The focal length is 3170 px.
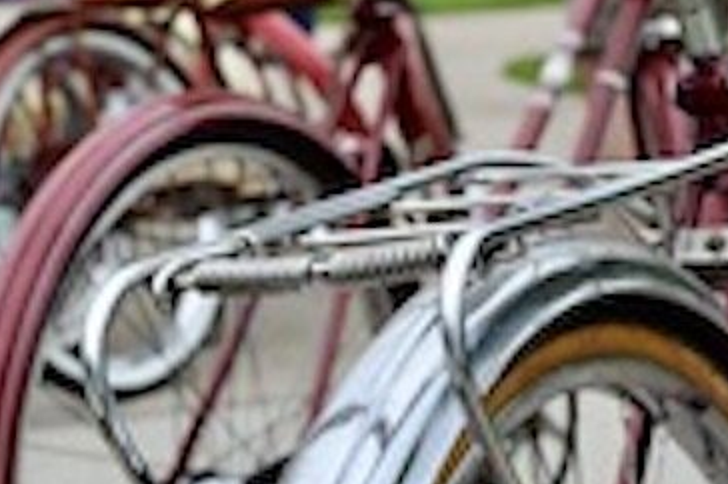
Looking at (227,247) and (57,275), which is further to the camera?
(57,275)

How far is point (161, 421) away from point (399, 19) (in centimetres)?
74

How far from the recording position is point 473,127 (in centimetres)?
1107

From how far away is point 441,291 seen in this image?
1.94 m

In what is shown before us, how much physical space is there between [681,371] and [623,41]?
212cm

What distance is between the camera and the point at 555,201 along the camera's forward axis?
2085mm

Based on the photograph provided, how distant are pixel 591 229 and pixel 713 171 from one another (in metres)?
0.10

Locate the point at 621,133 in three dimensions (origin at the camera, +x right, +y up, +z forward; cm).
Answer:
(36, 15, 440)

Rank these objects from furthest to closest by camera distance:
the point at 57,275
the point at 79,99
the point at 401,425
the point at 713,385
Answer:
the point at 79,99, the point at 57,275, the point at 713,385, the point at 401,425

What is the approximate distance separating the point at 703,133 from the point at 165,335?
1.25 m

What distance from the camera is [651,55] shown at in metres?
4.34

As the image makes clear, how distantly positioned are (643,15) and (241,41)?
2381mm

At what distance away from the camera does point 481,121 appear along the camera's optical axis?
37.4 feet

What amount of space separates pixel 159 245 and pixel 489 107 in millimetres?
8315

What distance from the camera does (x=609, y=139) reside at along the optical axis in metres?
4.40

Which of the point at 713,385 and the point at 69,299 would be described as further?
the point at 69,299

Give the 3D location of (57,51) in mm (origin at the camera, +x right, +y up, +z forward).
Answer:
(-663, 412, 6852)

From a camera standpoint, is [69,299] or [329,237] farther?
[69,299]

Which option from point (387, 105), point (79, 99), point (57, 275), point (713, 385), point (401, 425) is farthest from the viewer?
point (79, 99)

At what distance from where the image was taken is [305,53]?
6728mm

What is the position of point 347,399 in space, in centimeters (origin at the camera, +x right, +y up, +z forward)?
(-1, -10, 202)

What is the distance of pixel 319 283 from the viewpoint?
2067 mm

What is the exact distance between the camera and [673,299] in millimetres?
2270
